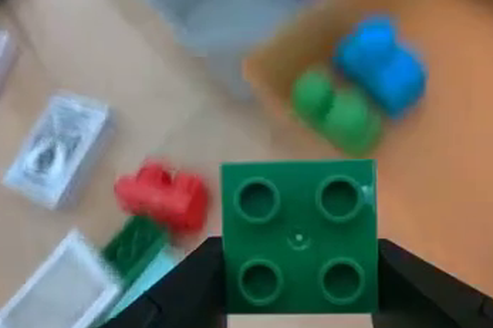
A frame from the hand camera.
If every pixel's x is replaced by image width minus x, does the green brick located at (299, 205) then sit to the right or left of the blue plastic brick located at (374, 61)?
right

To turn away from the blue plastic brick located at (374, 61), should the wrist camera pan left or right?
left

